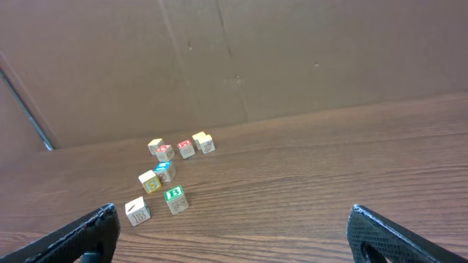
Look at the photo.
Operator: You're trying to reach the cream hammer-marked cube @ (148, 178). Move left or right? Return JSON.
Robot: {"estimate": "left"}
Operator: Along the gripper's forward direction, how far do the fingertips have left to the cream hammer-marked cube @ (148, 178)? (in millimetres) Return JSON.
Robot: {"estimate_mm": 307}
